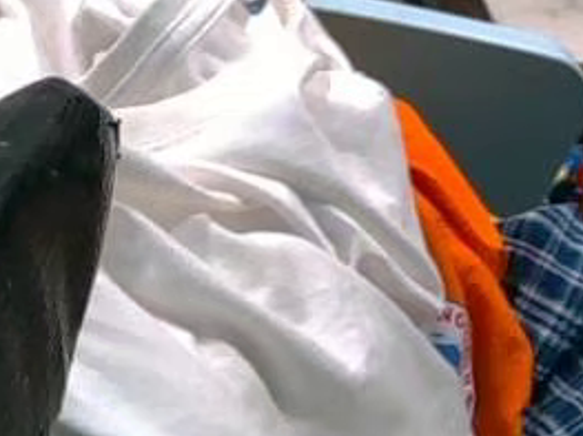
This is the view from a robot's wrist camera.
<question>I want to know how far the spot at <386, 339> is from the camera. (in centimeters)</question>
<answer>27.6 cm</answer>
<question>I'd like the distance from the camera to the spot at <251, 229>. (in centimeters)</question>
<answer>27.1 cm</answer>
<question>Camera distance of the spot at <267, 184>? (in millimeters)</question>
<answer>276 mm</answer>
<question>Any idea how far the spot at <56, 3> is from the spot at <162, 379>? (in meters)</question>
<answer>0.183 m</answer>
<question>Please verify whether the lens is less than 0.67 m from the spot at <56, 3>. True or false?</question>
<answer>true</answer>
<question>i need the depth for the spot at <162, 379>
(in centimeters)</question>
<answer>21.2 cm</answer>
